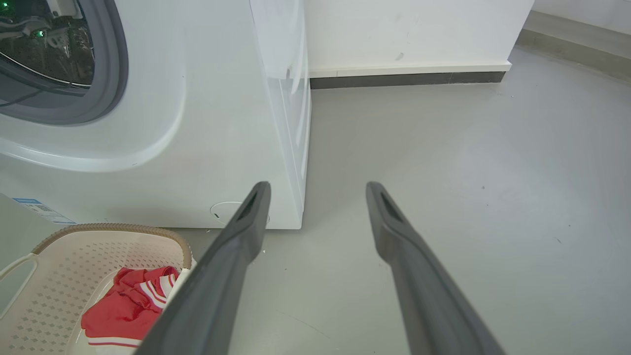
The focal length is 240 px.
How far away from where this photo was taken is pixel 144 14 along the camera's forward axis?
221 mm

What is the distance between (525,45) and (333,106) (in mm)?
955

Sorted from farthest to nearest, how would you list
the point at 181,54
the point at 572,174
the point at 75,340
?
the point at 572,174 → the point at 75,340 → the point at 181,54

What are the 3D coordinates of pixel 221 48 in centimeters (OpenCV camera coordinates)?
(-8.7, -11.9, 22.6)

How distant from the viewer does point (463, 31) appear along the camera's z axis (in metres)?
0.736

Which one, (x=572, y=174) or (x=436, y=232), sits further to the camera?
(x=572, y=174)

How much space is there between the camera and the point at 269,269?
0.499 metres

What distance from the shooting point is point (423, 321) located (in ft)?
0.197

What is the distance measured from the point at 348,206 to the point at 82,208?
576 millimetres

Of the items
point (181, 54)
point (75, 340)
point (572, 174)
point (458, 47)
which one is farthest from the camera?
point (458, 47)

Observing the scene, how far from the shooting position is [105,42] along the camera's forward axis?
0.239 meters

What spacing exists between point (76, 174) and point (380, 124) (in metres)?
0.736

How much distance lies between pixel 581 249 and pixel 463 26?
672 millimetres

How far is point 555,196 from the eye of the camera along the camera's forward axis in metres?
0.559

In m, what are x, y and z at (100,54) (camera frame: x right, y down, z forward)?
(-0.229, -0.128, 0.249)

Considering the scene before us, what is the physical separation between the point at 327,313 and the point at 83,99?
19.53 inches

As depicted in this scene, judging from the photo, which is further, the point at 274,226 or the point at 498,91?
the point at 498,91

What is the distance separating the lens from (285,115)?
35.5 cm

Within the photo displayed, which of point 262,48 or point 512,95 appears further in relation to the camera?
point 512,95

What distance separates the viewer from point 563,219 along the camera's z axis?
522 millimetres

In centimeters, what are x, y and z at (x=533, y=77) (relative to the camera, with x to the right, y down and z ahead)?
(82.8, -36.6, 87.5)

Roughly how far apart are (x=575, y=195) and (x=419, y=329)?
2.577ft

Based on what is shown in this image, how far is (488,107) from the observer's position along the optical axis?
77.9cm
